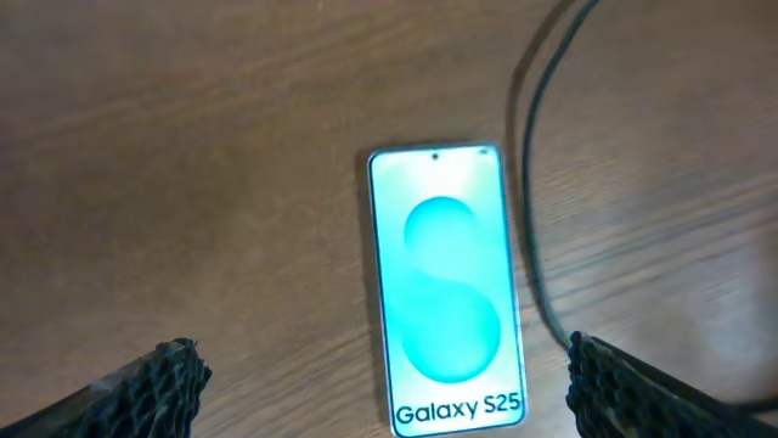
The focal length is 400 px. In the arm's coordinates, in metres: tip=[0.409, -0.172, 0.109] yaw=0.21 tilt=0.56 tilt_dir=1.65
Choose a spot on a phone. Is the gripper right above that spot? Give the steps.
Phone: pixel (447, 292)
Where the gripper would land: (369, 303)
Gap right in the picture ≈ 0.040 m
Gap up in the picture ≈ 0.007 m
Picture right, in the arm's axes = (cos(yaw), sin(yaw)) = (cos(0.21), sin(0.21)) = (0.978, 0.208)
Picture up, in the arm's axes = (-sin(yaw), cos(yaw)) = (-0.208, 0.978)
Move = gap right × picture right + gap up × picture up = 0.040 × (0.978, 0.208) + 0.007 × (-0.208, 0.978) = (0.038, 0.015) m
New position = tip + move = (0.409, -0.172) + (0.038, 0.015) = (0.447, -0.157) m
Distance to move = √(0.038² + 0.015²) = 0.041 m
Lined up (within 0.02 m)? 0.041 ≥ 0.02, so no
